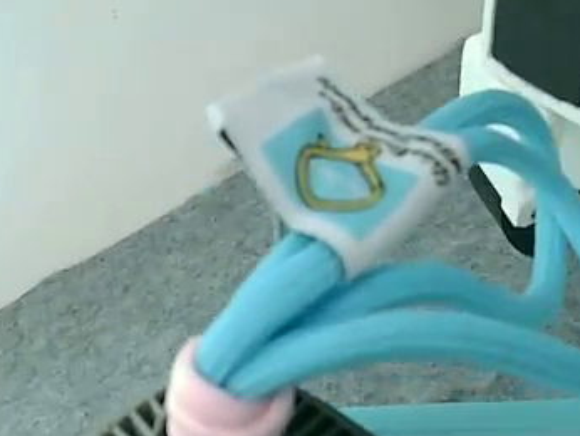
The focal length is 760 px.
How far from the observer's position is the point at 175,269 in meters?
0.425

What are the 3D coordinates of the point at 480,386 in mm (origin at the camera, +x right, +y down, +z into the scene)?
(73, 65, 290)

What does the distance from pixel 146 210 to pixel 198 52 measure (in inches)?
4.29

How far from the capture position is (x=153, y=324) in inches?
15.81

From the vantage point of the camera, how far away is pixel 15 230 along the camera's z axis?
48.1cm

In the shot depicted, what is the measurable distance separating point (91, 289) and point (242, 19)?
183mm

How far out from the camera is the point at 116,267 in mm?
454

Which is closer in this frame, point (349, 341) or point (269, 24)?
point (349, 341)

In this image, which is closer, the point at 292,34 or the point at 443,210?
the point at 443,210

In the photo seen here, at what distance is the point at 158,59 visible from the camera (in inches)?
17.77

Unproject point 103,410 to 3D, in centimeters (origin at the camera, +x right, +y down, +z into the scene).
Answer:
(-9.3, 9.6, 37.1)

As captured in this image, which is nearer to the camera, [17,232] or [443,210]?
[443,210]

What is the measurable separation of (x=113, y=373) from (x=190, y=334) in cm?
4.7

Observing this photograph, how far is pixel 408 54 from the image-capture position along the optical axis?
483 mm

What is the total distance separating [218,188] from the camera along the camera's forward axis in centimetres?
46.2

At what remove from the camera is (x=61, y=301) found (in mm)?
455

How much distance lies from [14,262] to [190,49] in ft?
0.589
